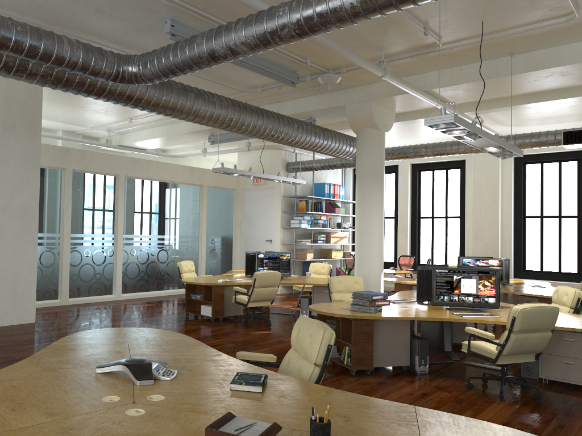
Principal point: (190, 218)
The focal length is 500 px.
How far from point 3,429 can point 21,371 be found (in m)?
0.98

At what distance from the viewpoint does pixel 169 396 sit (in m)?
2.84

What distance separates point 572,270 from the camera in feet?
60.8

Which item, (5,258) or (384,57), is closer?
(384,57)

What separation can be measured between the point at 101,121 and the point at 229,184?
4.39 metres

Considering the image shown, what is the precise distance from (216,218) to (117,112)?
15.2 ft

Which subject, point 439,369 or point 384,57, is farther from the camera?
point 384,57

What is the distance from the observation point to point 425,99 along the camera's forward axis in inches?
335

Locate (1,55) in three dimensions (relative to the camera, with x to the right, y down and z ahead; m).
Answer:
(-1.96, -1.69, 5.25)

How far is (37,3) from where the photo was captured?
6.19 m

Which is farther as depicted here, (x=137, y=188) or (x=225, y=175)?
(x=225, y=175)

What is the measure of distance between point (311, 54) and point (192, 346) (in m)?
5.39

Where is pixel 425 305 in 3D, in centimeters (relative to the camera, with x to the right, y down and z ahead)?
(323, 121, 693)

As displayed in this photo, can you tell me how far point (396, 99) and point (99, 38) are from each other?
5.32 metres

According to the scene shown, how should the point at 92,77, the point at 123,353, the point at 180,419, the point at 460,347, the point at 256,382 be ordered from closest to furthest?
the point at 180,419 → the point at 256,382 → the point at 123,353 → the point at 92,77 → the point at 460,347

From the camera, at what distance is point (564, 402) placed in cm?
523

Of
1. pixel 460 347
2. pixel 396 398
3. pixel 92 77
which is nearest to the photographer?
pixel 396 398

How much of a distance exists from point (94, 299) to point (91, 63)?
7.29 meters

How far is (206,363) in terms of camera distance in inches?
142

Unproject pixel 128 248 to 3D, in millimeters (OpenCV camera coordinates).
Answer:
(-1526, 754, 12494)

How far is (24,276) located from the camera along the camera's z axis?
29.0ft

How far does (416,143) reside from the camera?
48.3ft

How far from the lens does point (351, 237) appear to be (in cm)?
1681
